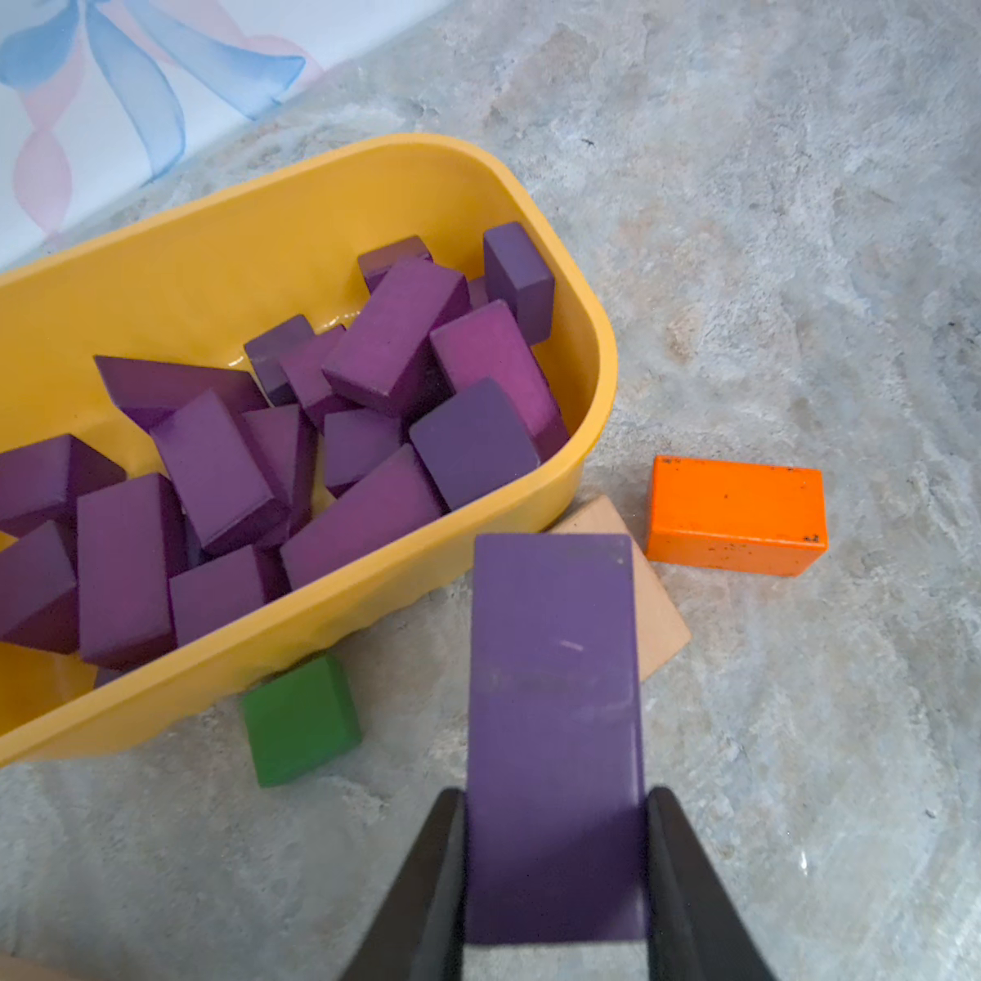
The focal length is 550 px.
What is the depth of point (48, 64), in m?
0.284
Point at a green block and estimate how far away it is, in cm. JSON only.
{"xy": [302, 727], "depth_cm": 18.1}
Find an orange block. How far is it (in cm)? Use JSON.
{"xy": [733, 516], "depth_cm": 18.9}
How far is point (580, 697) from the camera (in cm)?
9.4
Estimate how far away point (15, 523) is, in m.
0.198
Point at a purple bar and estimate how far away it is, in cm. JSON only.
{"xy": [553, 887], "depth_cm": 8.6}
